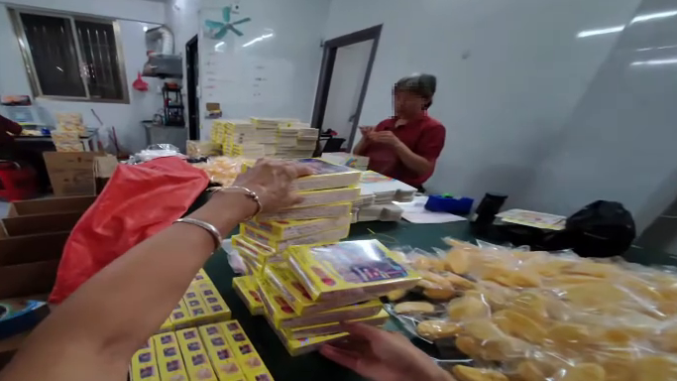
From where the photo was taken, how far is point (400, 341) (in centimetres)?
32.7

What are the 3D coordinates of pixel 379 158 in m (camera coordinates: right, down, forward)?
(0.197, -0.210, 1.834)

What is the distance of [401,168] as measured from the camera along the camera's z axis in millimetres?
1776

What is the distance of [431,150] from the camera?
1.810 metres

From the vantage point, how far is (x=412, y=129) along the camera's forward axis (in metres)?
1.829

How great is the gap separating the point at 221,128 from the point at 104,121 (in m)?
3.878

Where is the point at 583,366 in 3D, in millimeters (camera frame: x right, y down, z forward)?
(261, 257, 392)

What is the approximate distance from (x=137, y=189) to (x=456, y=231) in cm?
99.5

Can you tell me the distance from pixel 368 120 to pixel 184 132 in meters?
2.137

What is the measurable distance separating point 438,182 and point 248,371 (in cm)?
191.8

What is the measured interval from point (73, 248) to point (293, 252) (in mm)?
656

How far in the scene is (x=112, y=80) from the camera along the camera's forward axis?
4068mm

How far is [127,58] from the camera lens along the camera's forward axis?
3.913 meters

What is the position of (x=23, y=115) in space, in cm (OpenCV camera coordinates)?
(-394.9, -134.8, 326.3)

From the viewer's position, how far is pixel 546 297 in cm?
53.3

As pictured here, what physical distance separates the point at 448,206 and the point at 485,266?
0.641 metres

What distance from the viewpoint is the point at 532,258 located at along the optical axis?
2.238ft

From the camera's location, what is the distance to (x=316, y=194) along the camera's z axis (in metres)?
0.439
